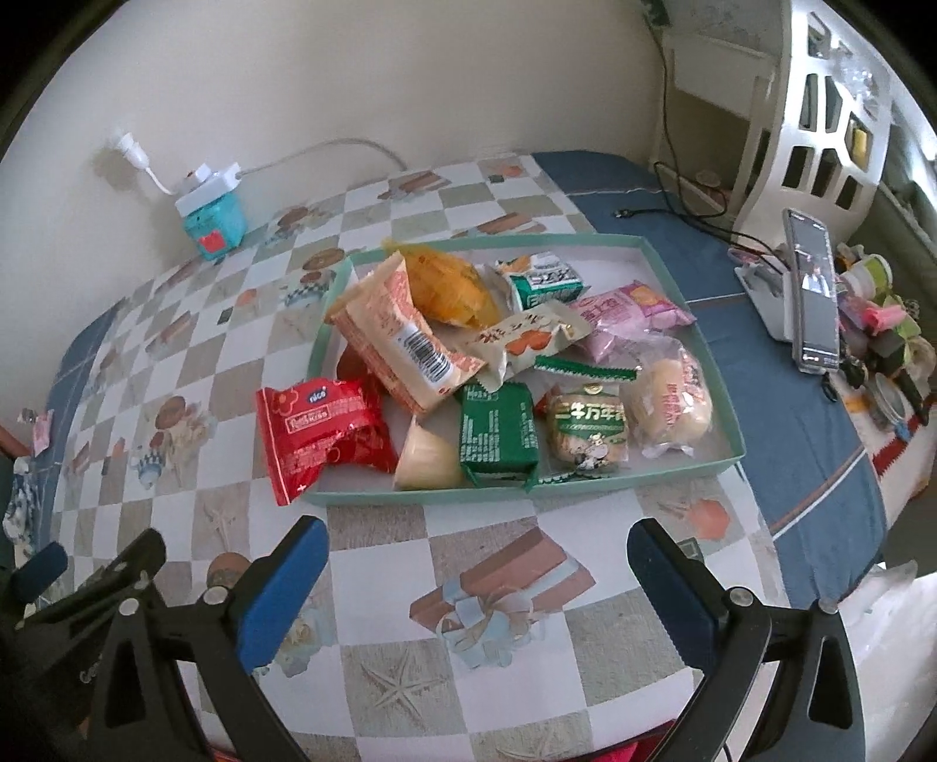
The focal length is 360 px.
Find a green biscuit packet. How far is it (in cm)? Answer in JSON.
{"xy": [499, 448], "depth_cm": 18.4}
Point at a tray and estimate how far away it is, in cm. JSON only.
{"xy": [607, 260], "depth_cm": 31.6}
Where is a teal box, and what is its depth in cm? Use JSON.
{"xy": [216, 225], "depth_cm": 37.4}
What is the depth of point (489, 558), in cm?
19.8
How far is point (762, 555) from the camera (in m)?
0.172
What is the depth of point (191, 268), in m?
0.422
